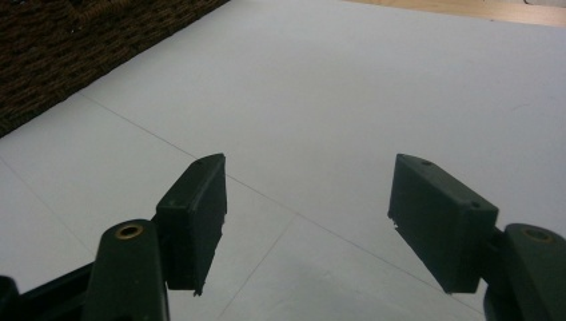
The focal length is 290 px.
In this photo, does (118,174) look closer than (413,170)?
No

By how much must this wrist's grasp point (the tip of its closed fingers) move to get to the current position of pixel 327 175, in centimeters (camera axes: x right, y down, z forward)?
(2.2, 0.4, 8.6)

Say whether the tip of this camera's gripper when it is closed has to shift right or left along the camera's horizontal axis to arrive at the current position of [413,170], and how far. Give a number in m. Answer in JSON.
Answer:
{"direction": "right", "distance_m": 0.031}

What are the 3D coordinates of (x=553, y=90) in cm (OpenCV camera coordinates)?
(20.9, -5.4, 22.3)

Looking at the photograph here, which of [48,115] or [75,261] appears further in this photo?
[48,115]

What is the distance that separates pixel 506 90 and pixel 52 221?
0.358 m

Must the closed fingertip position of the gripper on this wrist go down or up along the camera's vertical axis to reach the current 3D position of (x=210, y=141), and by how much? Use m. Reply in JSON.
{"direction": "up", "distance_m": 0.022}

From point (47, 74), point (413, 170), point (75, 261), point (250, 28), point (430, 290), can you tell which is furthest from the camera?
point (250, 28)

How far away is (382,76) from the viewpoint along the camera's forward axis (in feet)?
0.864

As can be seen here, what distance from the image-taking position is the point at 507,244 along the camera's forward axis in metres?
0.063

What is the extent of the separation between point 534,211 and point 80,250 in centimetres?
27.4

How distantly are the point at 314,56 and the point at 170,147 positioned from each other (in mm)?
170

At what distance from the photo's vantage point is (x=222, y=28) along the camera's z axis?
1.226 ft

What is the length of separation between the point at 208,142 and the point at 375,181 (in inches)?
5.22

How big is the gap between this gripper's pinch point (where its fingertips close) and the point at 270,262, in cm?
7.4

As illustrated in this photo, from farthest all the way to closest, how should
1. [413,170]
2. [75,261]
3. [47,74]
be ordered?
[47,74], [75,261], [413,170]

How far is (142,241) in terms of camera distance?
63 mm

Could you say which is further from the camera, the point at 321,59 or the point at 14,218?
the point at 321,59

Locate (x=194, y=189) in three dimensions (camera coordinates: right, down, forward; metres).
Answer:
(-0.023, 0.008, 0.077)

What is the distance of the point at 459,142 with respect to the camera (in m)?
0.202

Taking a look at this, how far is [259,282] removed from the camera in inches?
6.19

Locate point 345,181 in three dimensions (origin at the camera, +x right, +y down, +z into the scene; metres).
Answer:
(0.042, 0.014, 0.194)

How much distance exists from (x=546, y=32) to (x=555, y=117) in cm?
12.7

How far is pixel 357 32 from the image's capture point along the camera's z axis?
322 millimetres

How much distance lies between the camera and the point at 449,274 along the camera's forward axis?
7.3cm

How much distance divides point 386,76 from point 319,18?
0.145m

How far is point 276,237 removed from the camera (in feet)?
0.569
